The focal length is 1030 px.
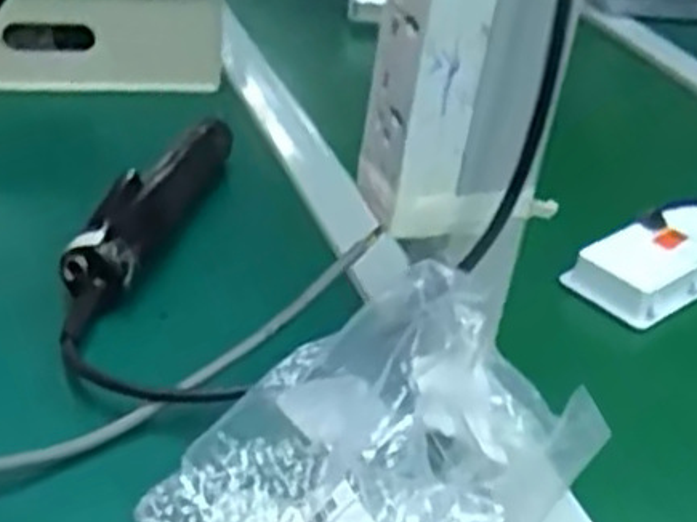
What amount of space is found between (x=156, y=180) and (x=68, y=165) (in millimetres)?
134

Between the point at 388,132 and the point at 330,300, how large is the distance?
0.089 m

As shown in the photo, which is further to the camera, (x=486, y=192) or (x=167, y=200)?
(x=167, y=200)

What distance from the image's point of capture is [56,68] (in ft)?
2.681

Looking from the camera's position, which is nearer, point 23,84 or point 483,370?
point 483,370

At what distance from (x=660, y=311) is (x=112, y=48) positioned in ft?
1.519

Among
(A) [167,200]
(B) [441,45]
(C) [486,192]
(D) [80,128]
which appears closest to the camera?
(B) [441,45]

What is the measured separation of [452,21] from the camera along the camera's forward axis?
43.1 centimetres

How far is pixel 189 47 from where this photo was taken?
0.822 m

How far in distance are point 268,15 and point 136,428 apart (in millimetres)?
902

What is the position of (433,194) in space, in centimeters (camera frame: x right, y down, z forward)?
(4.0, -3.1, 48.4)

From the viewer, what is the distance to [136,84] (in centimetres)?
83.7

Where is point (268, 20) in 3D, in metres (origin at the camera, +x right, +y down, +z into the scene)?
(-0.102, -0.307, 1.308)

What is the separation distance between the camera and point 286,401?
1.565ft

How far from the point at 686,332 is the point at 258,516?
16.71 inches

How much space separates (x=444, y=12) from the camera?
428mm

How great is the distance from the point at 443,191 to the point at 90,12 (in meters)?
0.415

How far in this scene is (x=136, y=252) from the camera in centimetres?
57.8

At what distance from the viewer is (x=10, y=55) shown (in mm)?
798

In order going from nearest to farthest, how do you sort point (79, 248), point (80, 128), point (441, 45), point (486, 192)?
point (441, 45) < point (486, 192) < point (79, 248) < point (80, 128)

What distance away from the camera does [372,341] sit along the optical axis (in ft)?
1.547

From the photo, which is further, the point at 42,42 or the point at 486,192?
the point at 42,42

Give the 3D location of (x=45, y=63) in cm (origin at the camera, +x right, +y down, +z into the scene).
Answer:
(-23.9, -15.7, 81.3)
